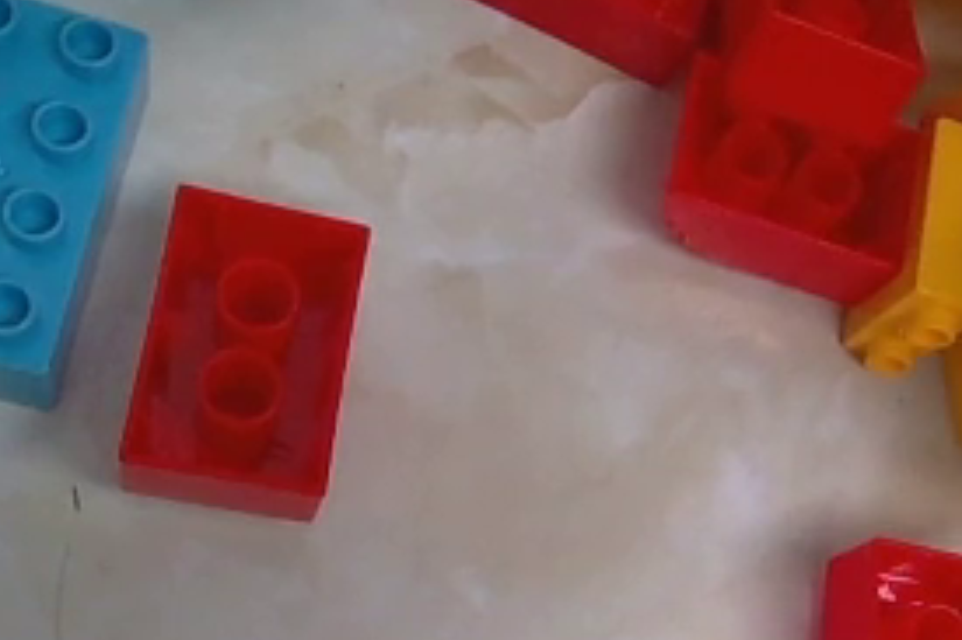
Query: Looking at the picture, would you say the red lego located at 236,396 is left or right of the yellow lego located at 935,295?
Result: left
Query: The red lego located at 236,396 narrower than 8 centimetres?
Result: yep
Query: Image-space vertical direction of the yellow lego located at 935,295 relative to the red lego located at 236,396: up or down?
Result: up
